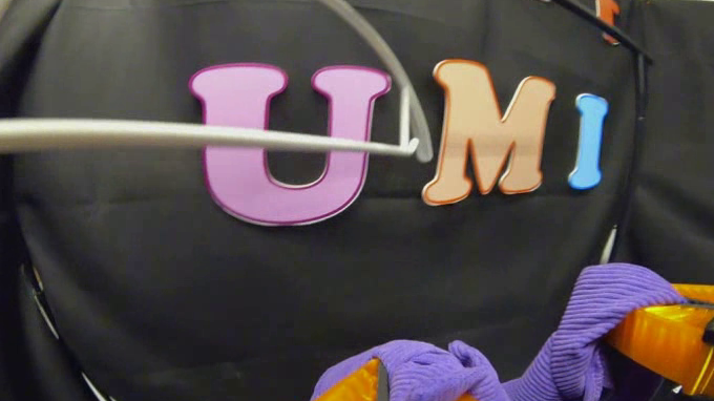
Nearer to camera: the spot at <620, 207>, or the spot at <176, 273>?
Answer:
spot at <176, 273>
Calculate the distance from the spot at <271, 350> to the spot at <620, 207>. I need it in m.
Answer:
0.832
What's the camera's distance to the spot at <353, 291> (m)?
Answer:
0.569
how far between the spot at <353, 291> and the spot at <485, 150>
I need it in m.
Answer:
0.375
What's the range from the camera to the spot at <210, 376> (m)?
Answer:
0.481
